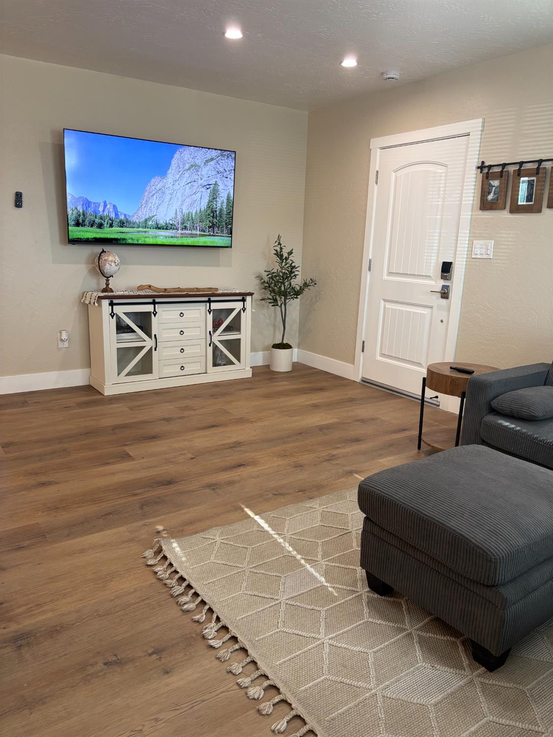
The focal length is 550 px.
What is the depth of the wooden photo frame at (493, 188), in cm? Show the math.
Edges: (495, 170), (492, 210)
Real size ≈ 26.8 cm
Size in the image = √((495 - 492)² + (210 - 170)²) = 40 px
Depth = focal length · real size / size in the image = 550 · 26.8 / 40 = 368.5 cm
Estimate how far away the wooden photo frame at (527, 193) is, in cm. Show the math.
Edges: (527, 167), (527, 214)
Real size ≈ 29.1 cm
Size in the image = 214 - 167 = 47 px
Depth = focal length · real size / size in the image = 550 · 29.1 / 47 = 340.5 cm
